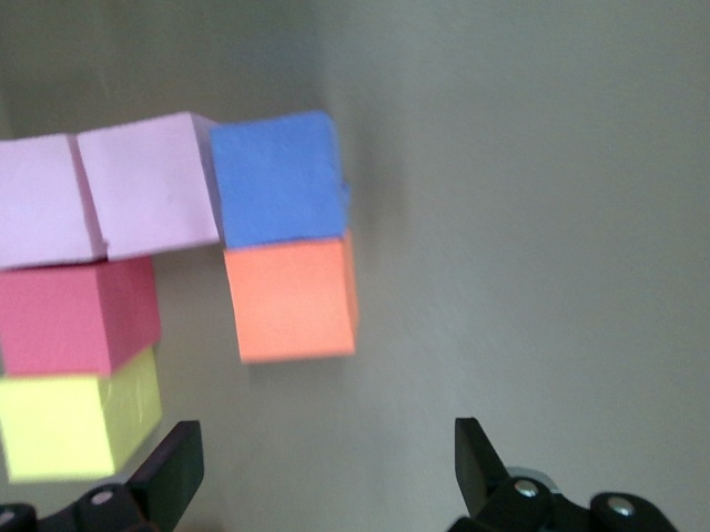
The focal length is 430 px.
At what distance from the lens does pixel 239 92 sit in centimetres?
25.8

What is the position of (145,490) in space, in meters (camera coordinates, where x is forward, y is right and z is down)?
(0.111, -0.055, 0.058)

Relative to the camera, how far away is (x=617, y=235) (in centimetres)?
26.7

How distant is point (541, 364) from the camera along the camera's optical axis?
0.28 m

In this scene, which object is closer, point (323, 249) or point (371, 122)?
point (323, 249)

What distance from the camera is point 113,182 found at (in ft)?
0.69

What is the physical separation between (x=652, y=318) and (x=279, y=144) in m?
0.26

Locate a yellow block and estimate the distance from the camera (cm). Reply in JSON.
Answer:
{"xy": [79, 425], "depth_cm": 23.6}

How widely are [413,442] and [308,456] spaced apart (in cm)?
7.4

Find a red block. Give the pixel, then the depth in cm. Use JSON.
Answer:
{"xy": [79, 318], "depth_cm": 22.5}

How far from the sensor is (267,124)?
0.20 metres

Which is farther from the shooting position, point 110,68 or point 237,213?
point 110,68

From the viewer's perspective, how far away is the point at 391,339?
0.28 metres

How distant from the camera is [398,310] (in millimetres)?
280

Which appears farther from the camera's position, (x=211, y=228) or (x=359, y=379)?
(x=359, y=379)

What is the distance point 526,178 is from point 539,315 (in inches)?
3.48

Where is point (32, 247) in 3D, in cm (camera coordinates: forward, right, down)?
(21.5, -16.4, -1.0)

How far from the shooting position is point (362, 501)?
1.015 feet

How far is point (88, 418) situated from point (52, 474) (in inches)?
1.68
